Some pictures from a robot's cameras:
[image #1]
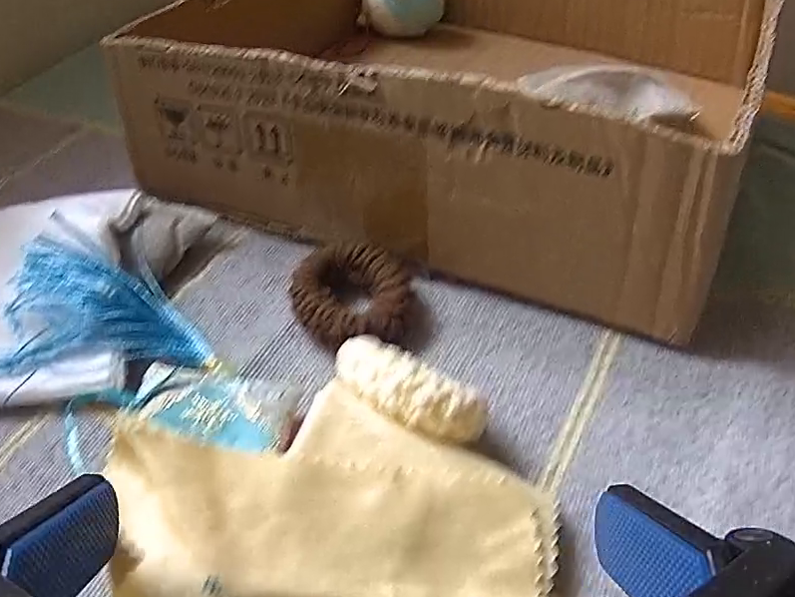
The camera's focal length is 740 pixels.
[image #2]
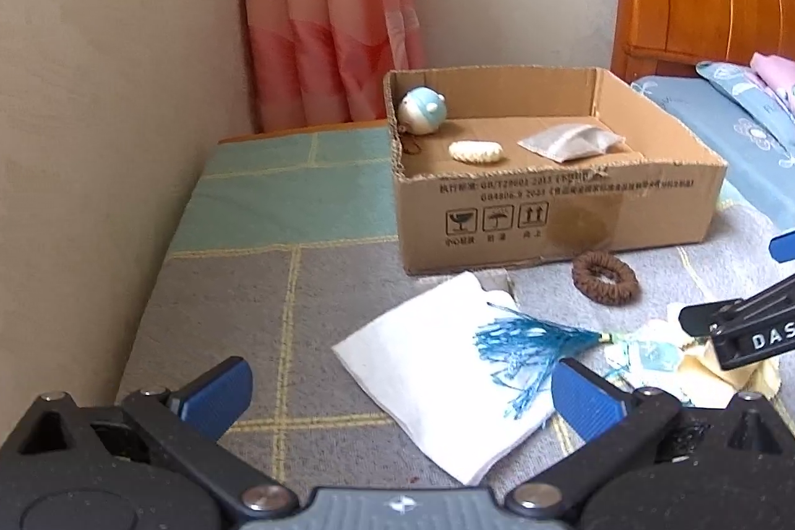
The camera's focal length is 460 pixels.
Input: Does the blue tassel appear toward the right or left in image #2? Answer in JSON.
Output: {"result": "right"}
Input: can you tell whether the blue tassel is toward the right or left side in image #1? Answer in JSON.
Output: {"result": "left"}
